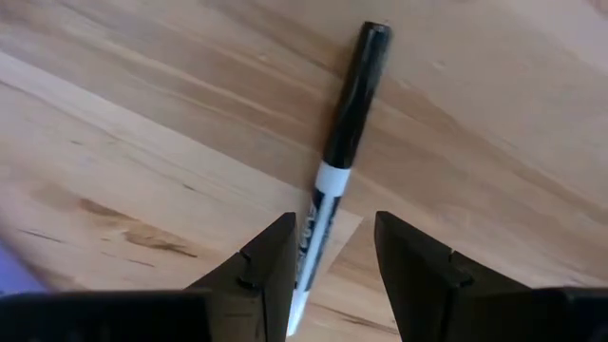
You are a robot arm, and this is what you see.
what depth is the black-and-white marker at (339,142) at
Answer: 11.2 cm
In tool terms, how much left/right and up/down until the tool tip points at the black-and-white marker at (339,142)?
Answer: 0.0 cm to the right / 2.6 cm up
